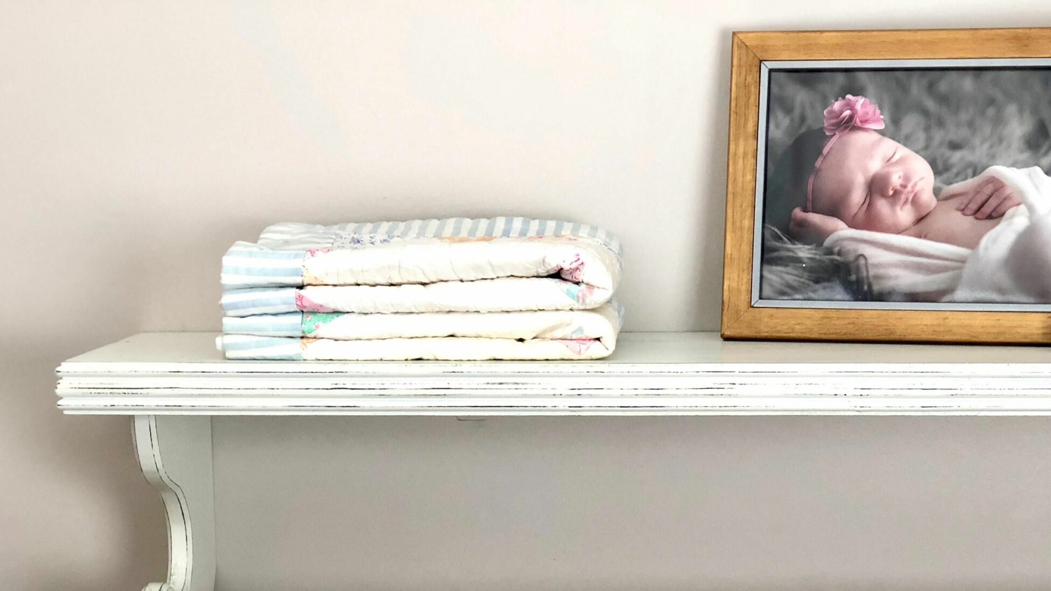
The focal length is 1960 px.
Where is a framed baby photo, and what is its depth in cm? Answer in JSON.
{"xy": [916, 185], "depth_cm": 159.9}
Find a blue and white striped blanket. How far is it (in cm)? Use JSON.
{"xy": [422, 266], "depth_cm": 146.3}
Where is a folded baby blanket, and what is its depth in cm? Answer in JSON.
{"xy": [424, 335], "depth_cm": 147.8}
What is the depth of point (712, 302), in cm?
165.9
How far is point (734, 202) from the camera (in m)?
1.60
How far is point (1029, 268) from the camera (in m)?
1.59
